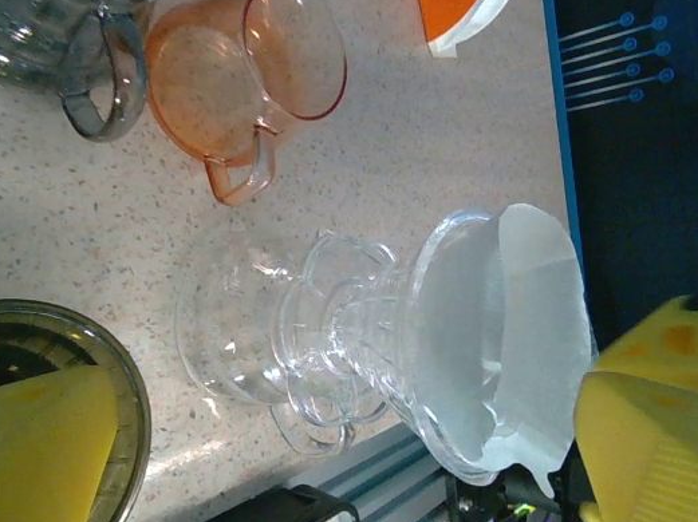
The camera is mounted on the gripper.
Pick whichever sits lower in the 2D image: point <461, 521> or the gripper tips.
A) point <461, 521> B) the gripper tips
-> A
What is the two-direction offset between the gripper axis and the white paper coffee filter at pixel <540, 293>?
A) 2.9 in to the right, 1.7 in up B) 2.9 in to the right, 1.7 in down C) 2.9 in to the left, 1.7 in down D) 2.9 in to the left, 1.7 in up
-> B
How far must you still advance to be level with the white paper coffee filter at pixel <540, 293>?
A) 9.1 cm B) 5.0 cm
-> A
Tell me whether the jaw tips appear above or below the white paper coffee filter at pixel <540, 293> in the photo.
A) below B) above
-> A
